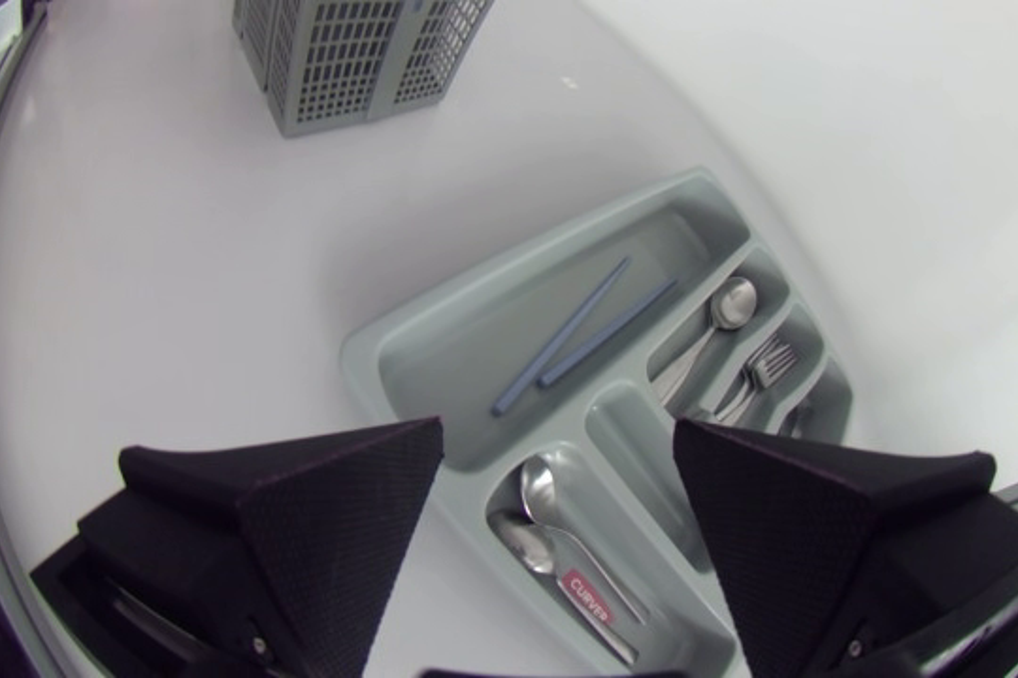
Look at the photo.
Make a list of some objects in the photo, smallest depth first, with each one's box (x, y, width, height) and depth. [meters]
metal spoon: [488, 512, 149, 155]; 0.195 m
gray plastic basket: [234, 0, 260, 136]; 0.195 m
metal spoon: [520, 456, 129, 167]; 0.205 m
gray cutlery tray: [341, 170, 511, 506]; 0.228 m
blue chopstick: [490, 256, 142, 160]; 0.267 m
metal spoon: [652, 277, 106, 128]; 0.363 m
metal fork: [714, 335, 83, 89]; 0.364 m

